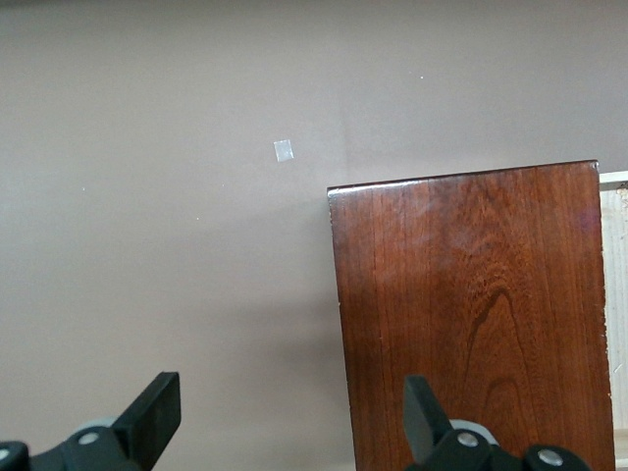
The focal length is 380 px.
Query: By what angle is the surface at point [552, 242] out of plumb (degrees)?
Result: 90 deg
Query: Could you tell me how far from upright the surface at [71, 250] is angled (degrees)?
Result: 90 deg
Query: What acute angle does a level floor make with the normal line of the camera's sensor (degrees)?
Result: 86 deg
